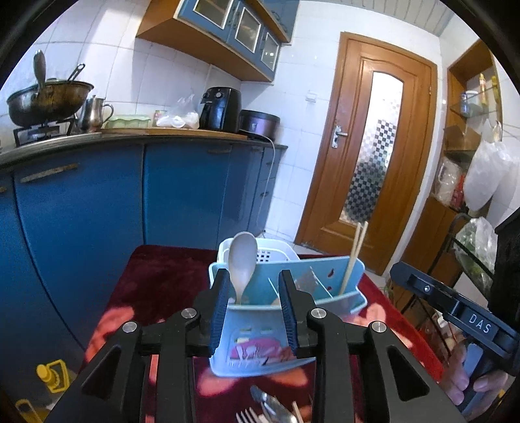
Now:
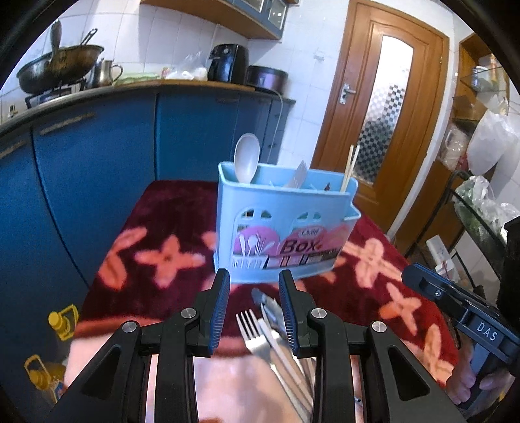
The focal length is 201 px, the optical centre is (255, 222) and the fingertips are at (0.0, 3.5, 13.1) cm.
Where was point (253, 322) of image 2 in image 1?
[253, 418]
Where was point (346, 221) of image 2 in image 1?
[352, 313]
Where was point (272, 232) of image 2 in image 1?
[272, 340]
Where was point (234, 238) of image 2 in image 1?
[231, 348]
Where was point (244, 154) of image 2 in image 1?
[239, 253]
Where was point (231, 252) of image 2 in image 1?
[227, 357]
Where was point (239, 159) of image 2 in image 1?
[233, 260]
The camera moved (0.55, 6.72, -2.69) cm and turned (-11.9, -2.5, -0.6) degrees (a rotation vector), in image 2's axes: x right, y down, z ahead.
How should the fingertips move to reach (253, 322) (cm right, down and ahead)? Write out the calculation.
In image 1: (253, 418)
Lens distortion: too large to triangulate
Depth ≈ 20.7 cm
Right of the camera ≈ -0.3 cm
Down from the camera ≈ 11.2 cm
From the fingertips = (right, down, depth) − fingertips = (-0.3, 11.2, 20.7) − (0.0, 3.5, 13.1) = (-0.3, 7.7, 7.6) cm
Would the fingertips close on that exact spot? no
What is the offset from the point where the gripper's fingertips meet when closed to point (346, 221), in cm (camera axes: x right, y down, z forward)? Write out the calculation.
In image 1: (352, 313)
Lens distortion: too large to triangulate
Depth ≈ 24.3 cm
Right of the camera ≈ 11.8 cm
Down from the camera ≈ -0.1 cm
From the fingertips = (right, down, depth) − fingertips = (11.8, -0.1, 24.3) − (0.0, 3.5, 13.1) = (11.8, -3.6, 11.2) cm
Would the fingertips close on that exact spot? no
